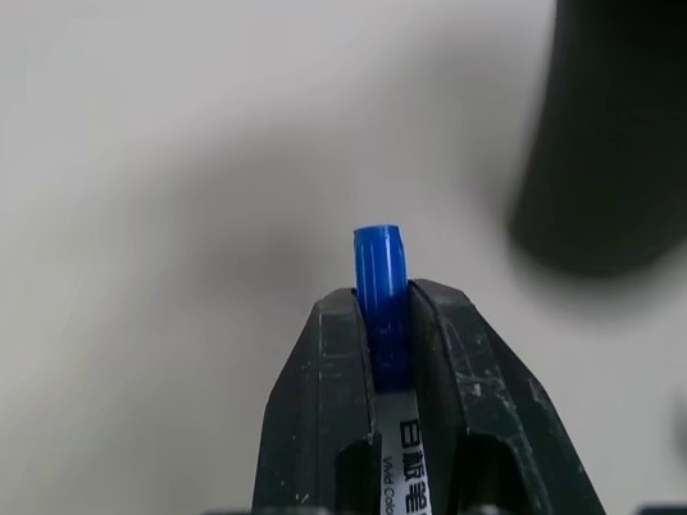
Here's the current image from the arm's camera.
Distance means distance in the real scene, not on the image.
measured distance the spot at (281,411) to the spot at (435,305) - 3.2 centimeters
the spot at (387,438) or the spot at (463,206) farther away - the spot at (463,206)
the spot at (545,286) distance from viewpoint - 18.4 centimeters
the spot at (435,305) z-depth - 8.4 centimeters
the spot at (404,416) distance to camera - 9.2 centimeters
